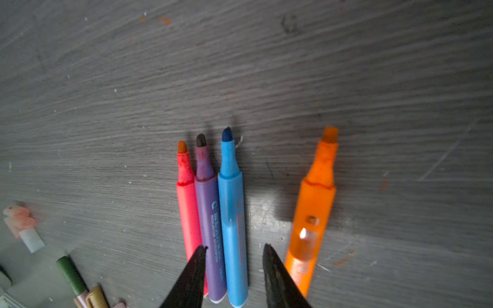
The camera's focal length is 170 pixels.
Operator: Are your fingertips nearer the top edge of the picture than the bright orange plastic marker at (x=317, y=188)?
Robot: No.
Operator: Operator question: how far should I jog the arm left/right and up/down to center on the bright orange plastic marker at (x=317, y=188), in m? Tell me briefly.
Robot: Approximately 0.040 m to the right and 0.037 m up.
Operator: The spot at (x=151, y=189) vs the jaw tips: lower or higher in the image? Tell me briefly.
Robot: In the image, the spot at (x=151, y=189) appears higher than the jaw tips.
